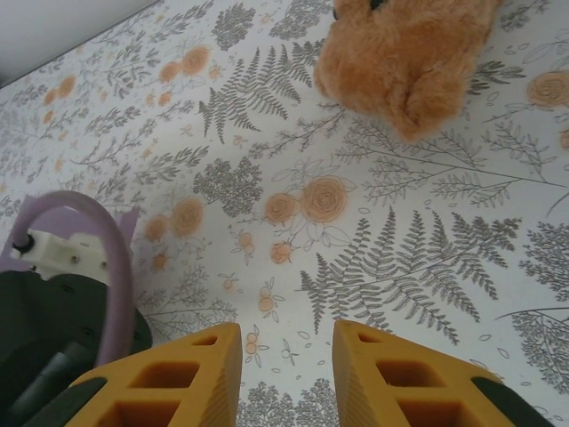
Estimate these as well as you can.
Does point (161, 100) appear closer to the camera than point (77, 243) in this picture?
No.
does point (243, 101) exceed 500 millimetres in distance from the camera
No.
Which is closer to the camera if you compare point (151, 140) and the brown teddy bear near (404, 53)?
brown teddy bear near (404, 53)
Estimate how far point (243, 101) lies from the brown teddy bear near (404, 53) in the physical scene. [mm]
192
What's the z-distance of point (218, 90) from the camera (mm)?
383
